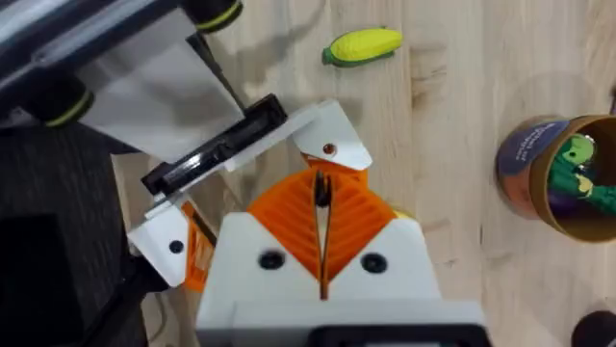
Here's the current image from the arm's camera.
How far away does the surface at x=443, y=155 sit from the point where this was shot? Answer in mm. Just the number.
449
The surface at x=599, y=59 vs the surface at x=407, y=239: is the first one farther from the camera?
Yes
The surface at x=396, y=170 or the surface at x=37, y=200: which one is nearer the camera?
surface at x=396, y=170
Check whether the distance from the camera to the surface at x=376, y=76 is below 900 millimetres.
Yes
